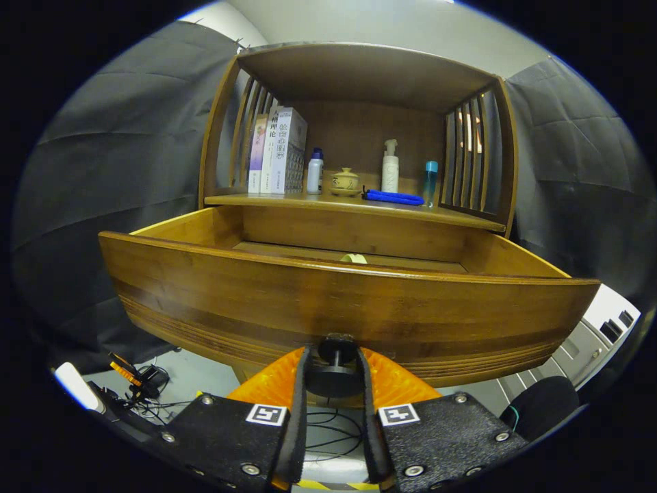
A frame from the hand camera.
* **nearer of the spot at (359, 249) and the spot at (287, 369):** The spot at (287, 369)
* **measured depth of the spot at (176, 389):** 53.1 centimeters
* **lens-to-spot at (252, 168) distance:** 49.7 centimeters
